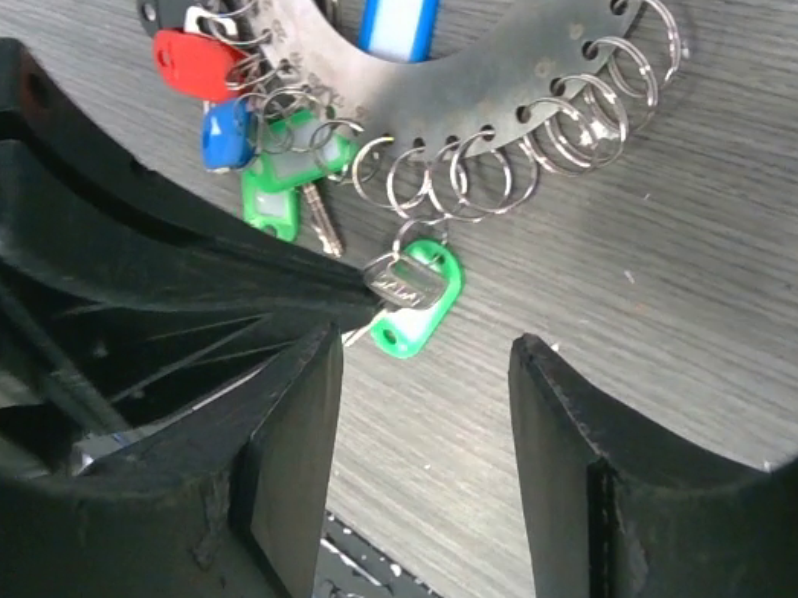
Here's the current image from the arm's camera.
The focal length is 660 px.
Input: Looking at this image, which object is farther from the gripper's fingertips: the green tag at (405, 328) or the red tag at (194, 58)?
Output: the red tag
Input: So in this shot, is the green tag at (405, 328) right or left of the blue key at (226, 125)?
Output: right
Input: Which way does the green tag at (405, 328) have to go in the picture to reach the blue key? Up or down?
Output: up
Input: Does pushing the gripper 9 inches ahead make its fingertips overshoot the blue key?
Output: yes
